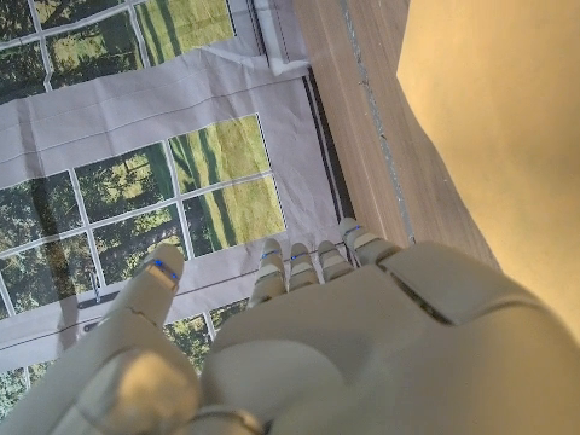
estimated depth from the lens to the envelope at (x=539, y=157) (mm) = 121
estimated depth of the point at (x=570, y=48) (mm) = 98
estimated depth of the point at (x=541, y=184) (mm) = 123
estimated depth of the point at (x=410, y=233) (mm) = 296
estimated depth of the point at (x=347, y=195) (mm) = 561
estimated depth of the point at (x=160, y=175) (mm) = 546
